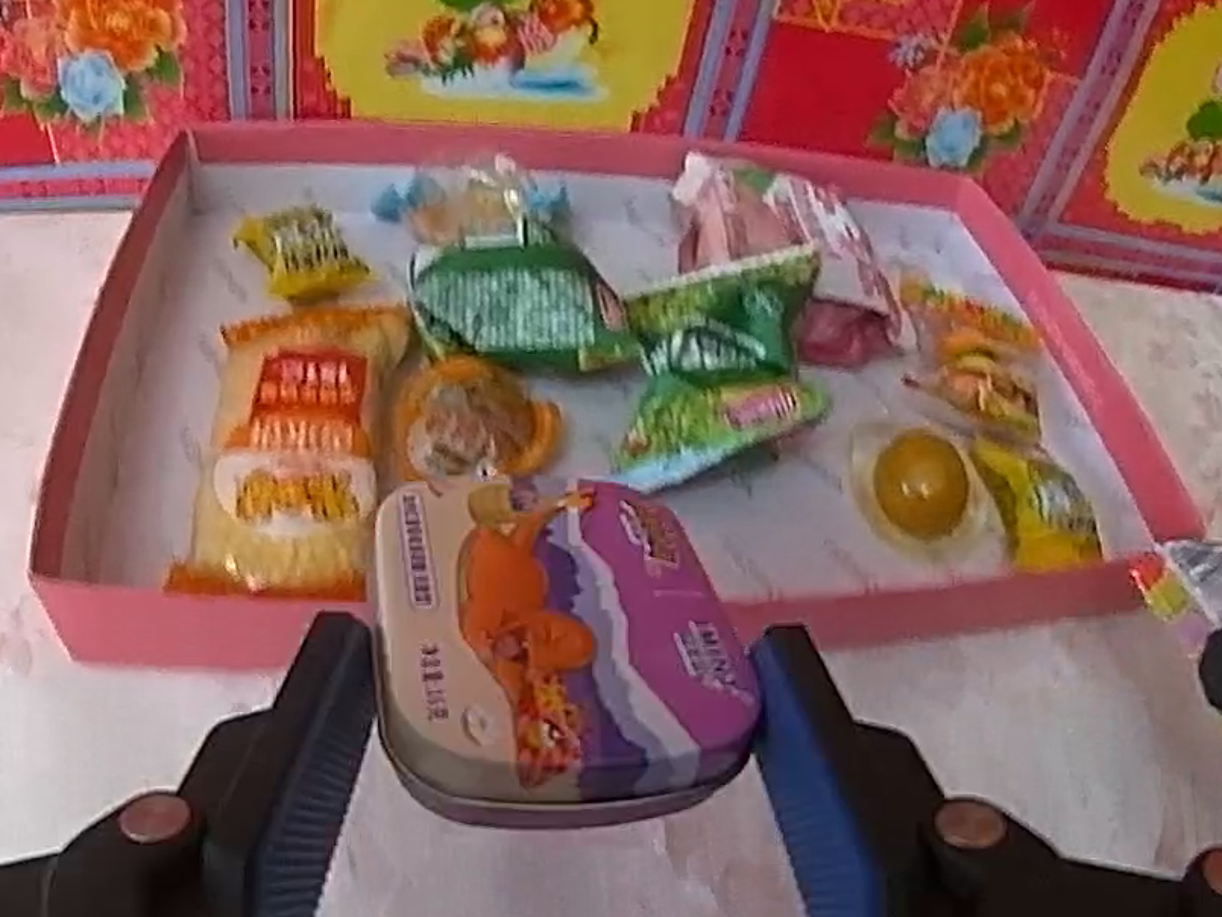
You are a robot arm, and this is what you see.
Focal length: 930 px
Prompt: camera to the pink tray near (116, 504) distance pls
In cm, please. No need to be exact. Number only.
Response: 21

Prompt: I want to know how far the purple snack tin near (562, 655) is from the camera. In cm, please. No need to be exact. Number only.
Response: 11

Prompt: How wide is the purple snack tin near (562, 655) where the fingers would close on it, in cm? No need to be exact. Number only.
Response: 5

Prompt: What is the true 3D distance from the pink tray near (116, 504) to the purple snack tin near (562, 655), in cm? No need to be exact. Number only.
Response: 14

